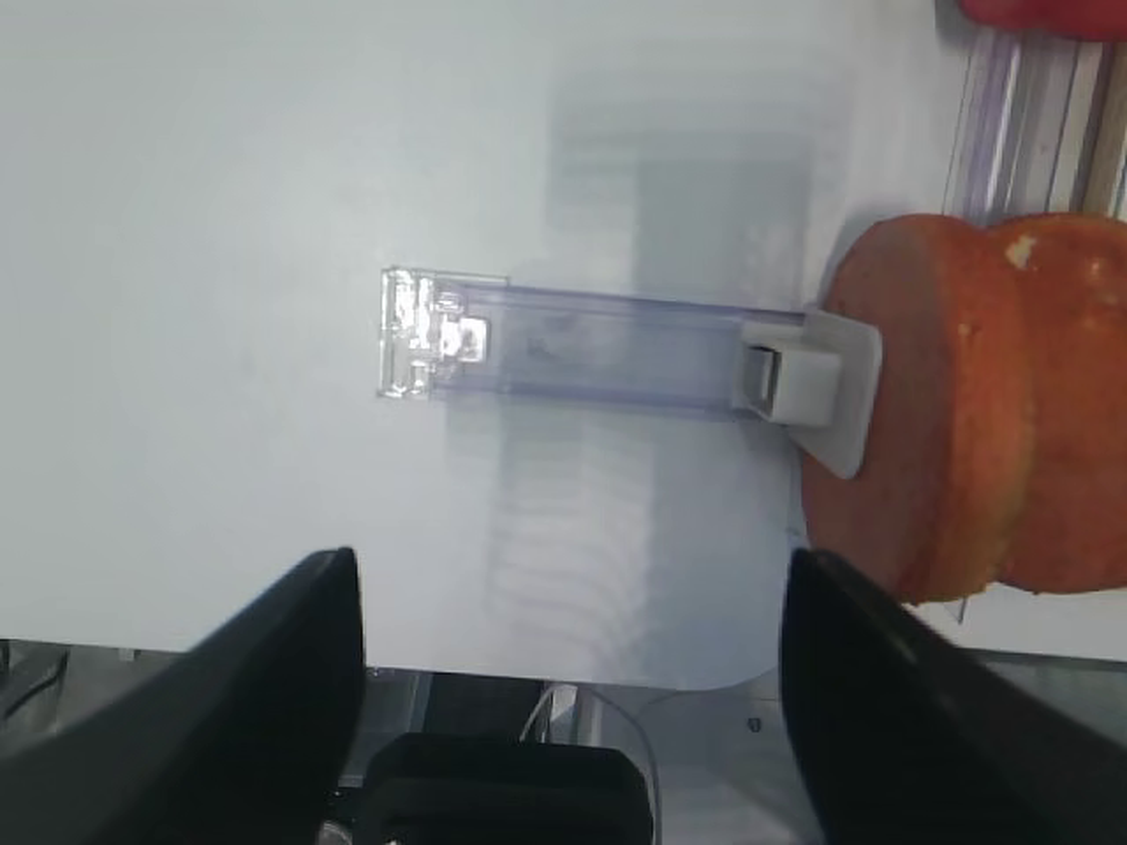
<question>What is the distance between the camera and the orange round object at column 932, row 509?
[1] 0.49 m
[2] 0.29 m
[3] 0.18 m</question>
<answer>3</answer>
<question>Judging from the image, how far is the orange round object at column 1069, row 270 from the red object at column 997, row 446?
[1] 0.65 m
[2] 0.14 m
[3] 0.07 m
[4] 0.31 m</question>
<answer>3</answer>
